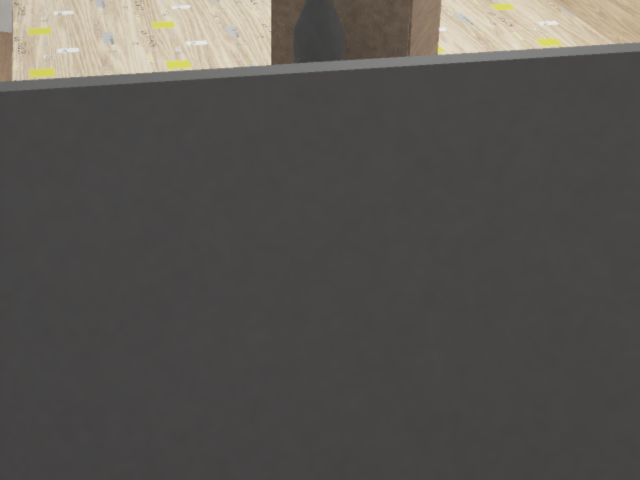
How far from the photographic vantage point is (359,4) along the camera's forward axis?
1678 mm

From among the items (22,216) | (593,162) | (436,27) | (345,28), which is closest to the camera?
(22,216)

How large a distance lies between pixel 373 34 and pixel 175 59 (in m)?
0.52

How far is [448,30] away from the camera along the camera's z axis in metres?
2.27

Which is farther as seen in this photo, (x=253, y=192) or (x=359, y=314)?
(x=359, y=314)

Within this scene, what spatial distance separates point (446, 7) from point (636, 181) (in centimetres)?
155.7

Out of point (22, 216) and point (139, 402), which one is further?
point (139, 402)

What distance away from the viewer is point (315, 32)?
1614 mm

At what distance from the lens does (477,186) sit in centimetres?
88.4

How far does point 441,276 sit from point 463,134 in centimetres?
12.4

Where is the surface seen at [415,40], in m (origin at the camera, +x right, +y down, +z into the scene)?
(0.146, -0.306, 1.724)

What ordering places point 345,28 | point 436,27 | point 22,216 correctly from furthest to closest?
point 436,27, point 345,28, point 22,216

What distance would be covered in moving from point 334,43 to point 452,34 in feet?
2.22

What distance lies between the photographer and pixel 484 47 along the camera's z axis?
2175 millimetres

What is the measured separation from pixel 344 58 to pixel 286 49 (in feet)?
0.31

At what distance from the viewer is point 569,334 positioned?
976 millimetres

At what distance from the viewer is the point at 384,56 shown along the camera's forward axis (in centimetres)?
170.4

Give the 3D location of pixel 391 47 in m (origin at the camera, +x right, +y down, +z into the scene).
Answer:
(0.108, -0.290, 1.694)

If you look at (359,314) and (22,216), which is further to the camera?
(359,314)

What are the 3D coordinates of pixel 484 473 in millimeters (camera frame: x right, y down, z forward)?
(151, 214, 1029)

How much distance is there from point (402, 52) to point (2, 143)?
1.00 metres

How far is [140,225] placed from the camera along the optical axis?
0.83m

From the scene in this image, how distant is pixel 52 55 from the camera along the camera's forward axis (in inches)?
82.22
